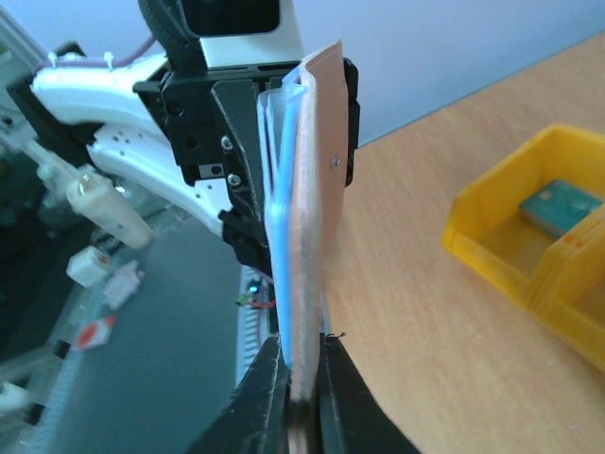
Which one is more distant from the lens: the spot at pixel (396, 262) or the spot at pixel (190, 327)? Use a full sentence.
Of the spot at pixel (396, 262) and the spot at pixel (190, 327), the more distant from the viewpoint is the spot at pixel (190, 327).
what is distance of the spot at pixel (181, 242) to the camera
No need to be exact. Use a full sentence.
The distance from the camera to the spot at pixel (181, 242) comes out to 76 centimeters.
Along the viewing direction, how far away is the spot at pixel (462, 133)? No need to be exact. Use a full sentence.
Relative to the camera, the spot at pixel (462, 133) sits at a depth of 58 centimeters.
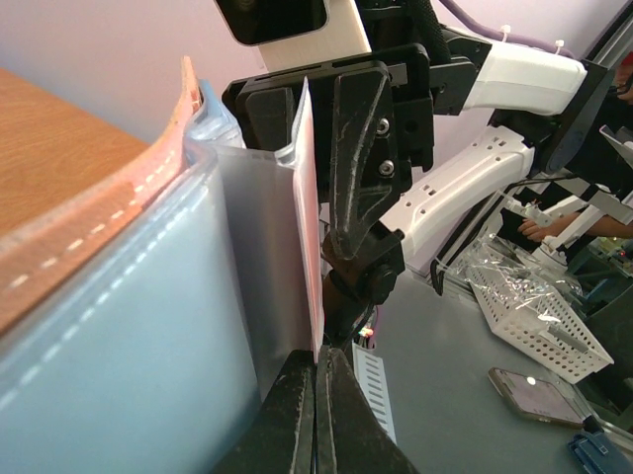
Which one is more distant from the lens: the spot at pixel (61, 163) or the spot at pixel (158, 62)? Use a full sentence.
Of the spot at pixel (61, 163) and the spot at pixel (158, 62), the more distant from the viewpoint is the spot at pixel (158, 62).
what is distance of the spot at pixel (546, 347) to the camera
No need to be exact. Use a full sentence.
The distance from the camera to the spot at pixel (546, 347) comes out to 69 centimeters.
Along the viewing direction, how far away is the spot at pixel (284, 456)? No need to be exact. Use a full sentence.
Relative to the camera, the spot at pixel (284, 456) sits at a depth of 5 centimeters.
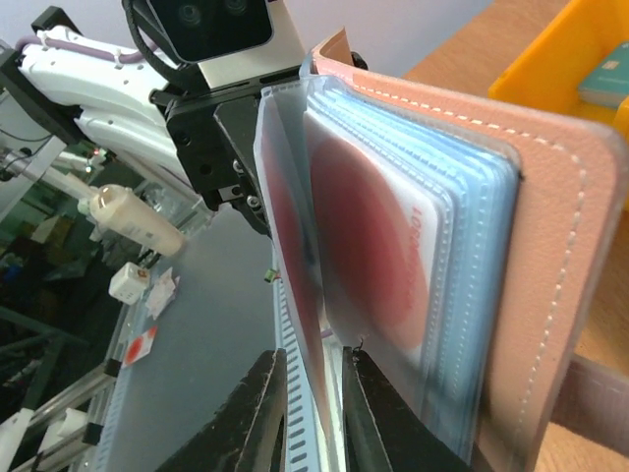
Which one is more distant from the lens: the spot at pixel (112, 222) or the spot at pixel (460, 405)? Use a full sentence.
Of the spot at pixel (112, 222) and the spot at pixel (460, 405), the more distant from the viewpoint is the spot at pixel (112, 222).
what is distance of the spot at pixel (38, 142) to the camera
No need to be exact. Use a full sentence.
The distance from the camera to the spot at pixel (38, 142) comes out to 77 centimeters.
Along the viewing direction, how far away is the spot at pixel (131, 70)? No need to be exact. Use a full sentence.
Relative to the camera, the spot at pixel (131, 70) sits at a depth of 33 centimeters.
